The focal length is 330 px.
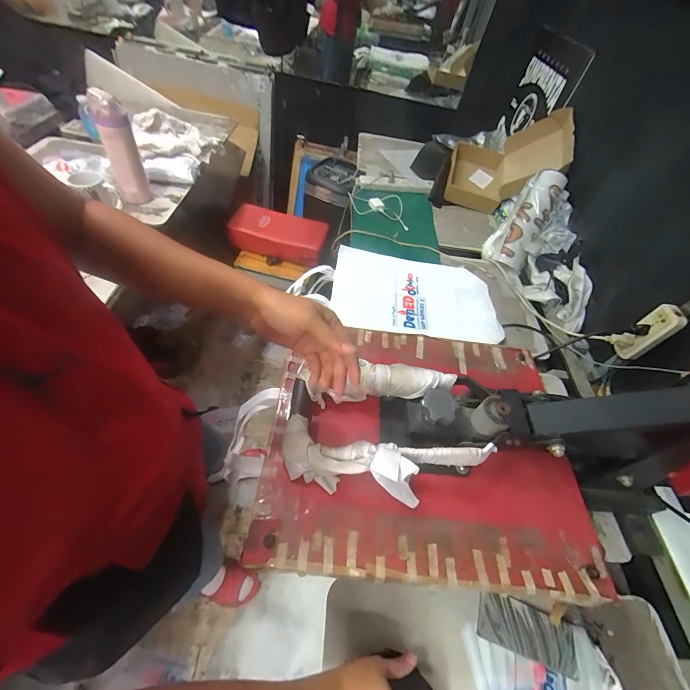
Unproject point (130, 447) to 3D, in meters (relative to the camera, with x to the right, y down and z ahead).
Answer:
(-0.199, 0.095, 0.305)

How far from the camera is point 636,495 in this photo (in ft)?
1.924

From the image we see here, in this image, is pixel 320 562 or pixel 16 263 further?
pixel 320 562

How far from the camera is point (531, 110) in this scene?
139.4 centimetres

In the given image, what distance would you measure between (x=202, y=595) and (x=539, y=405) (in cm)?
119.4

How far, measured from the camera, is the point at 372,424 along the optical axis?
53.3 centimetres

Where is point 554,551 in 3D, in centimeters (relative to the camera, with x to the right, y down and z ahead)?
(27.7, 27.2, 43.3)

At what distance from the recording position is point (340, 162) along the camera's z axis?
151.4cm

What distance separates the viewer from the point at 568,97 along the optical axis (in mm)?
1185

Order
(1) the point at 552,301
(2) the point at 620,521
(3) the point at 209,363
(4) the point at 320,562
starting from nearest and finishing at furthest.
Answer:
(4) the point at 320,562
(2) the point at 620,521
(1) the point at 552,301
(3) the point at 209,363

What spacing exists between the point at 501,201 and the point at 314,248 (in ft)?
2.407

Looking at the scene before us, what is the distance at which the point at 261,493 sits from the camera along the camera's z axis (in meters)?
0.449

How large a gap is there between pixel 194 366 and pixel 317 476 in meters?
1.291

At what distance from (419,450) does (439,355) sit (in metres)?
0.235

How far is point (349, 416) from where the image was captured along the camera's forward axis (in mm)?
530

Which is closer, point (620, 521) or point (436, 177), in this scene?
point (620, 521)

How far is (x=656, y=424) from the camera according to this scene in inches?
16.26

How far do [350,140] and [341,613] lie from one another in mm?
1933

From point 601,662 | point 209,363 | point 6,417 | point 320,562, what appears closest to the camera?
point 6,417

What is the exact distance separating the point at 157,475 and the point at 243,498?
3.309 feet

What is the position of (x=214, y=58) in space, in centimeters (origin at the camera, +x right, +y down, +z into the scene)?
(-61.9, -135.7, 155.4)

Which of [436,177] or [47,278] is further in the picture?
[436,177]

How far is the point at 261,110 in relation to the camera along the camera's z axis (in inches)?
64.14
